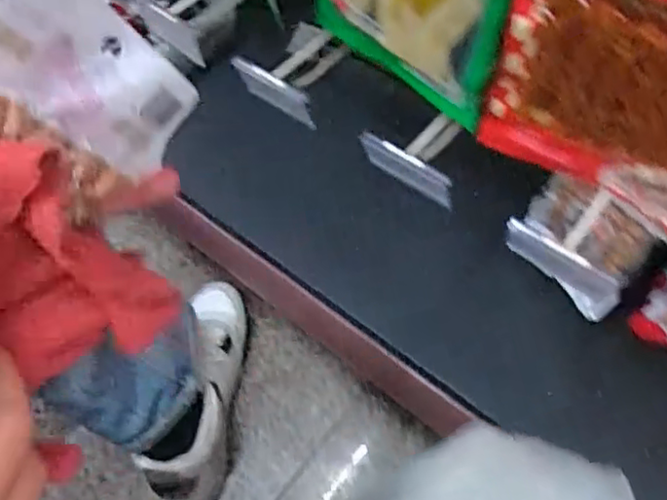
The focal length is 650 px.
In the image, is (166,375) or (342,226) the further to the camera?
(342,226)

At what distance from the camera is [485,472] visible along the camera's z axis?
27.6 cm

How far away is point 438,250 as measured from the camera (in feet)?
2.791

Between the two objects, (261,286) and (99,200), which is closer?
(99,200)

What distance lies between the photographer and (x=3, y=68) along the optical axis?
225 millimetres

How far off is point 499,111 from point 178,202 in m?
0.502

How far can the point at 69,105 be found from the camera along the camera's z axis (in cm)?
24.6

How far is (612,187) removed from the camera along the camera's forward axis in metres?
0.461

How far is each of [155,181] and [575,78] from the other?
0.252m

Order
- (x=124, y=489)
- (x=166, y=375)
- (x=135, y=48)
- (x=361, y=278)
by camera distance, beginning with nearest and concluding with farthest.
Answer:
(x=135, y=48), (x=166, y=375), (x=124, y=489), (x=361, y=278)

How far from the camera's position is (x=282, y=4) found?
2.700 ft

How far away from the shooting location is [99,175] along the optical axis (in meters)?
0.262

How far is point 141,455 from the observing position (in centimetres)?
70.4

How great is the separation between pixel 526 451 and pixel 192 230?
2.175 feet

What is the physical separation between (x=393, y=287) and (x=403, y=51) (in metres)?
0.452

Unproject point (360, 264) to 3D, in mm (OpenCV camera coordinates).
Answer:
(39, 18, 888)

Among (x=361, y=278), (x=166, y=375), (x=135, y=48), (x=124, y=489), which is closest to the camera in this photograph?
(x=135, y=48)

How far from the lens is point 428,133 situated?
1.714 feet

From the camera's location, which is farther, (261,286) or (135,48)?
(261,286)

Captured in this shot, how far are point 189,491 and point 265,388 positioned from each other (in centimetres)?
17.1

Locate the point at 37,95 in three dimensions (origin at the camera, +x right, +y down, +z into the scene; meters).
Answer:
(-0.107, -0.057, 0.236)

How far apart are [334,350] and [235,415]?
149 millimetres

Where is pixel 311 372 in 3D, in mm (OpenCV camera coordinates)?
(-28, 160, 867)
